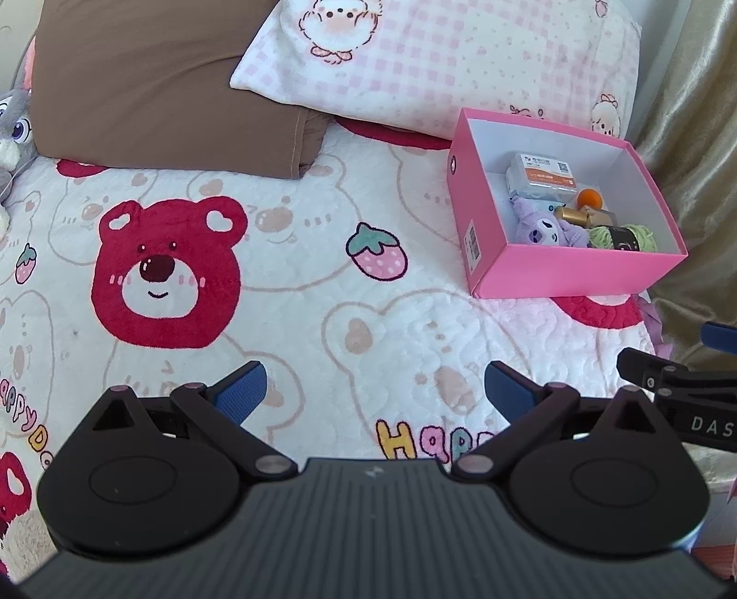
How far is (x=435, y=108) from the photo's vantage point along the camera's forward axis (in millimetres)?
430

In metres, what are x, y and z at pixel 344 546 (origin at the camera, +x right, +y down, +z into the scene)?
(-0.004, 0.040, 0.041)

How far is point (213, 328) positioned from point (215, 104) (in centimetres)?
29.8

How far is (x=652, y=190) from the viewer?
34.8 centimetres

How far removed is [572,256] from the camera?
0.960 ft

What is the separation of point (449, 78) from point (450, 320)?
32.8 cm

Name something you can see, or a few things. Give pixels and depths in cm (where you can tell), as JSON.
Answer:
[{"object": "brown pillow", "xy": [152, 78], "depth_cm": 36.0}, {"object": "white blanket", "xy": [295, 257], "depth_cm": 39.0}, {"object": "green yarn skein", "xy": [623, 236], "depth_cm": 34.2}, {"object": "purple plush toy", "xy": [544, 227], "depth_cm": 35.5}, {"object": "pink box", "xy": [571, 272], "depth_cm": 32.2}, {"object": "grey plush toy", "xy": [11, 124]}]

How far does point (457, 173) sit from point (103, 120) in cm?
55.6

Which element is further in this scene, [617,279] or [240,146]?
[240,146]

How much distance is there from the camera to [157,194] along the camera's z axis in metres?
0.417

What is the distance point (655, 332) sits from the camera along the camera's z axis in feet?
1.169

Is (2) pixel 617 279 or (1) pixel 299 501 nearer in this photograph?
(1) pixel 299 501

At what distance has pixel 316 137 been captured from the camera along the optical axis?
45.0 centimetres

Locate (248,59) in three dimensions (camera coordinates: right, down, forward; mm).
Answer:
(-162, -293, 360)

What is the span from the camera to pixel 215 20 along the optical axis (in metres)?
0.342

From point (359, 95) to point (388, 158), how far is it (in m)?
0.103

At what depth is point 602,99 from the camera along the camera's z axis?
42.6cm

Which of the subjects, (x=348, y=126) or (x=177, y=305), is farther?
(x=348, y=126)
